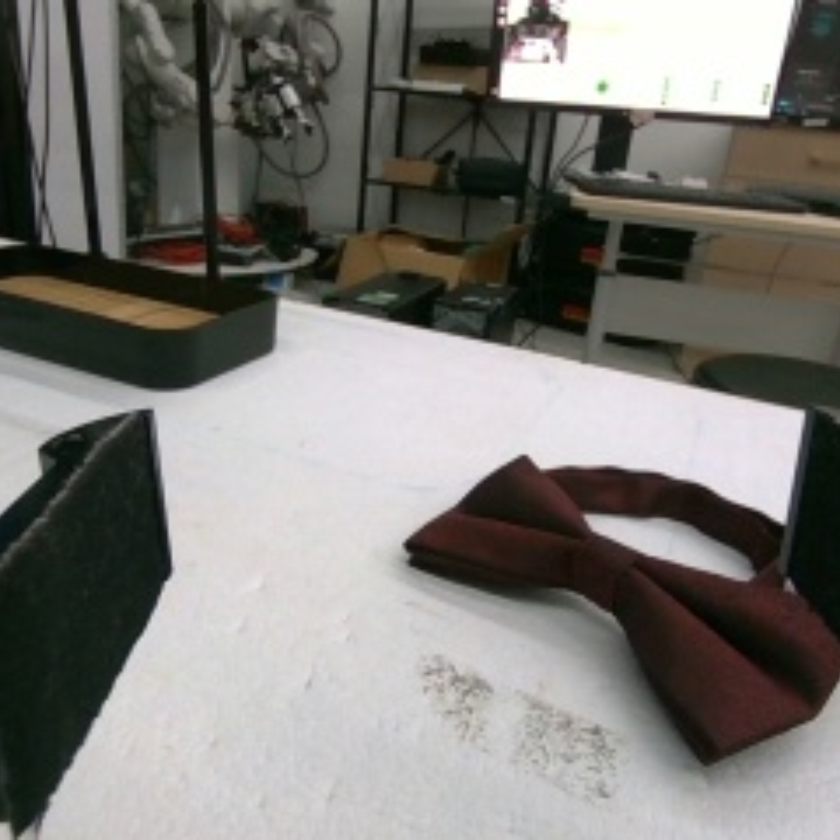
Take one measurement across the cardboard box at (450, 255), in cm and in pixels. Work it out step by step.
Physical size ≈ 63.4 cm
Opposite edges: (340, 259), (511, 254)
Size in the image = √((511 − 340)² + (259 − 254)²) = 171 px
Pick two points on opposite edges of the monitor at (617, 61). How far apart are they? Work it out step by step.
Physical size ≈ 58.3 cm
Opposite edges: (495, 61), (782, 61)
Size in the image = 782 − 495 = 287 px
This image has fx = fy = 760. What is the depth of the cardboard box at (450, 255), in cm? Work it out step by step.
Distance = focal length × physical size / size in the image = 760 × 63.4 / 171 = 281.8 cm
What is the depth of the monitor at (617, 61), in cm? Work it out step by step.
Distance = focal length × physical size / size in the image = 760 × 58.3 / 287 = 154.4 cm
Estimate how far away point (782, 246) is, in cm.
213.5
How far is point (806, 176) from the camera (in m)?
2.18
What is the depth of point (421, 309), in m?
1.82
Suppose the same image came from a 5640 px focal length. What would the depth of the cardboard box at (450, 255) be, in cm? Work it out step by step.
Distance = focal length × physical size / size in the image = 5640 × 63.4 / 171 = 2091.1 cm
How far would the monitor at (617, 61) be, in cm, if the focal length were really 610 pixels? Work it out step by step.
Distance = focal length × physical size / size in the image = 610 × 58.3 / 287 = 123.9 cm
